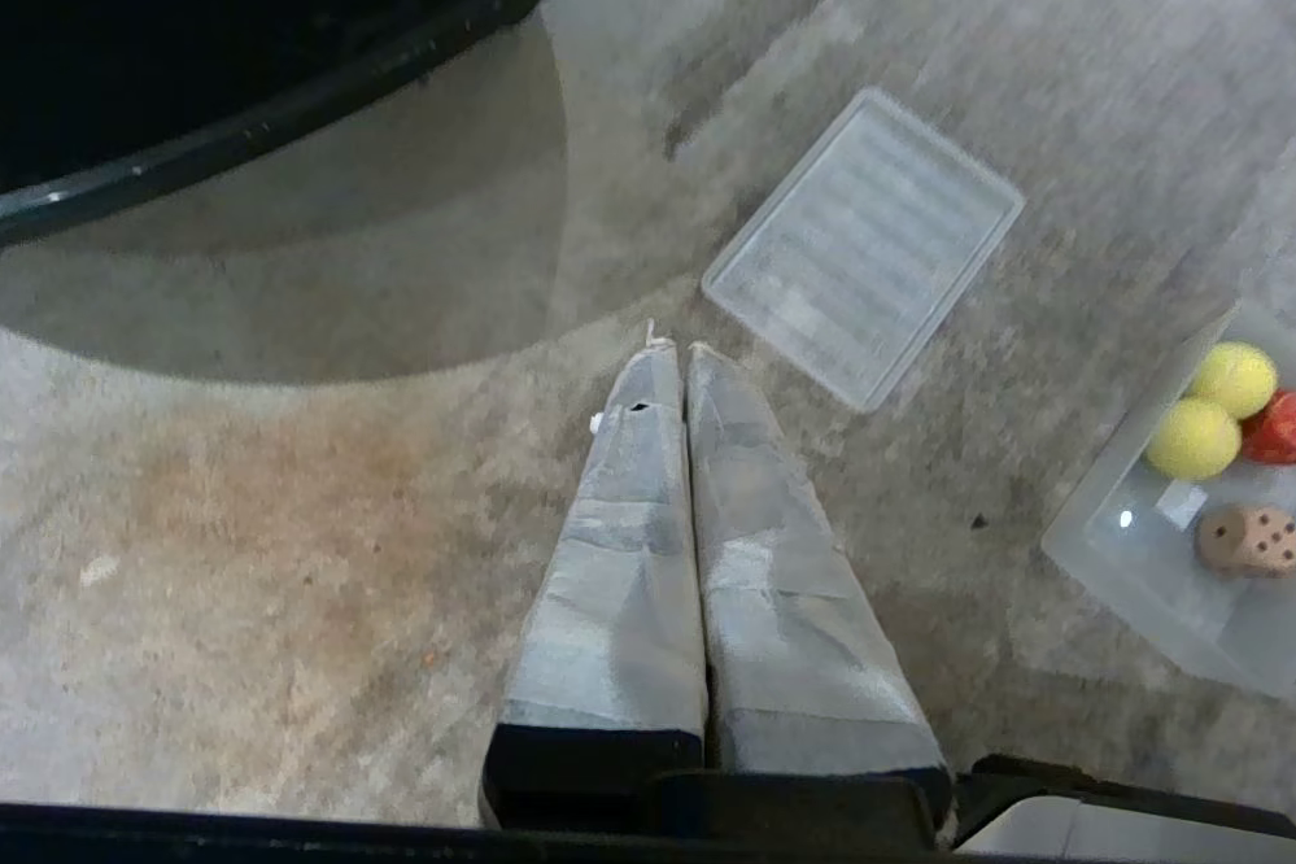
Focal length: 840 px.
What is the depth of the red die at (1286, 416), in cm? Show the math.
Actual size ≈ 6.4 cm
Edge pixels: (1286, 389), (1286, 466)
Apparent size = 466 - 389 = 77 px
Distance = focal length * actual size / apparent size = 840 * 6.4 / 77 = 69.8 cm
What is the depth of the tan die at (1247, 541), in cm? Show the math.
Actual size ≈ 5.7 cm
Edge pixels: (1246, 577), (1249, 505)
Apparent size = sqrt((1249 - 1246)^2 + (577 - 505)^2) = 72 px
Distance = focal length * actual size / apparent size = 840 * 5.7 / 72 = 66.5 cm
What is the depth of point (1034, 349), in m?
0.73
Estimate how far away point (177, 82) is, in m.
0.25
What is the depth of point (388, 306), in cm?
69.8
